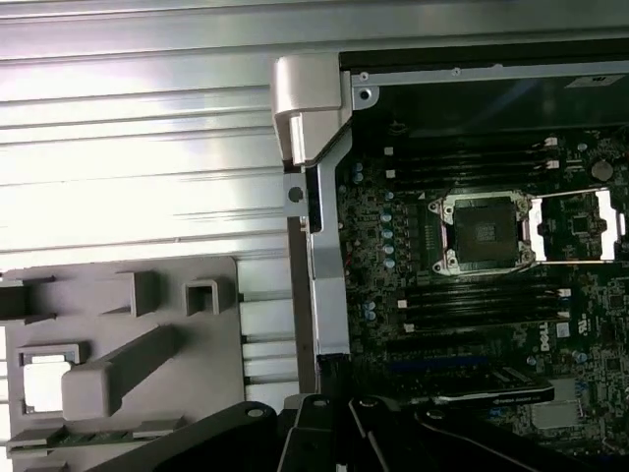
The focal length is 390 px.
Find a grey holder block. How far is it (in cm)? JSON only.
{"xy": [142, 282], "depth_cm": 34.0}
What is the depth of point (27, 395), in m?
0.344
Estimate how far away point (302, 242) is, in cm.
35.2
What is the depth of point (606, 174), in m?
0.357
